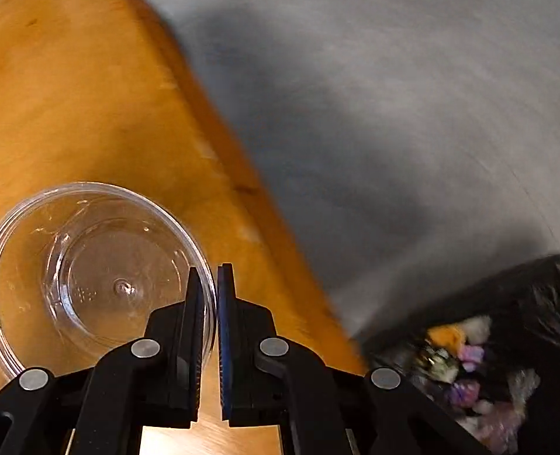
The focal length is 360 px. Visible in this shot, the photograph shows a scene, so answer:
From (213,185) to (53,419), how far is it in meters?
0.17

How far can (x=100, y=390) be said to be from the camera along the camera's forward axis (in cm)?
6.2

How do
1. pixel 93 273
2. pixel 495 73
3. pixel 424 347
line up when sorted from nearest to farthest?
pixel 93 273, pixel 424 347, pixel 495 73

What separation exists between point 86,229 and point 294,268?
4.28 inches

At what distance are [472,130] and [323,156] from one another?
13.63 inches

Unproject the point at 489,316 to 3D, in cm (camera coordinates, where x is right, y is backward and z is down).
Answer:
(34.4, -49.6, 14.8)

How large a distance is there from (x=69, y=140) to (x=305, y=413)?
0.26 m

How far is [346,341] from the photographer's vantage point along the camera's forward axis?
0.592 ft

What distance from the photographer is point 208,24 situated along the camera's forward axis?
0.86m

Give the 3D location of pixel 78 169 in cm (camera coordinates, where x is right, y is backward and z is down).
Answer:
(-14.5, -22.6, -4.0)

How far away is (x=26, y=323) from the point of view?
0.596ft

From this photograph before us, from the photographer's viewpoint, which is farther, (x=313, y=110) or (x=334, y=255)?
(x=313, y=110)

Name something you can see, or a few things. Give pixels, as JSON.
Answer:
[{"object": "black trash bag", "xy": [526, 362]}, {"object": "clear plastic jar", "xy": [94, 274]}]

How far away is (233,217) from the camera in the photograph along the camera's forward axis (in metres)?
0.21

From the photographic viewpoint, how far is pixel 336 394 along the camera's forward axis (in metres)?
0.07

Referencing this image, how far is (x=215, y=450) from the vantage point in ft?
0.54

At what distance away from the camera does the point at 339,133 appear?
70.9 cm

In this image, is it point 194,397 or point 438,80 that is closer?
point 194,397
